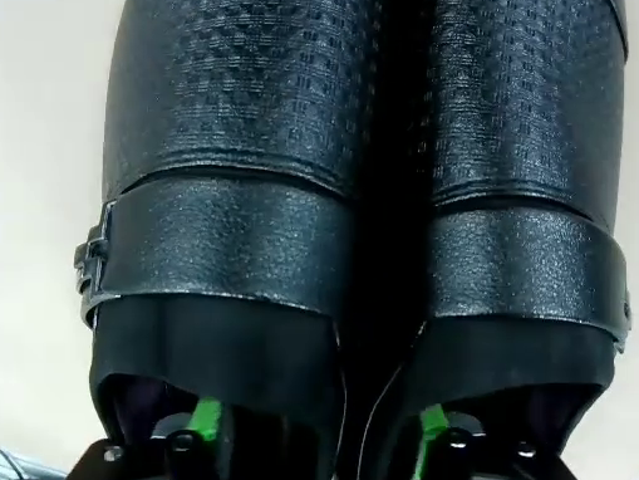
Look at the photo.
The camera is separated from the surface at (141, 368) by 3 in.
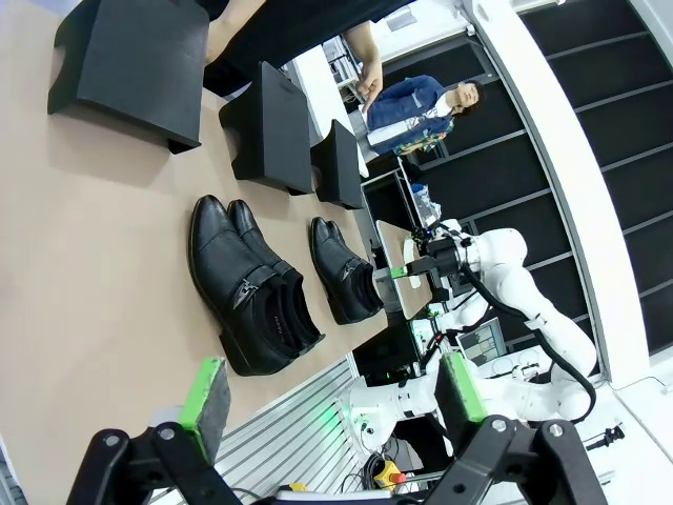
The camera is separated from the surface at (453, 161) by 179 in.
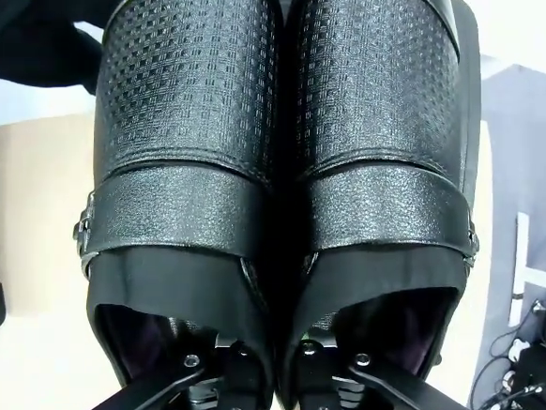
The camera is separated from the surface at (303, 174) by 4 in.
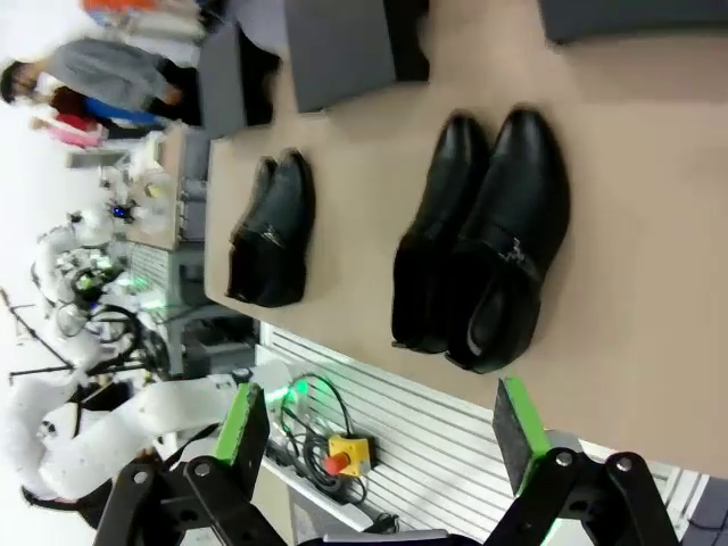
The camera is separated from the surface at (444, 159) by 17 in.
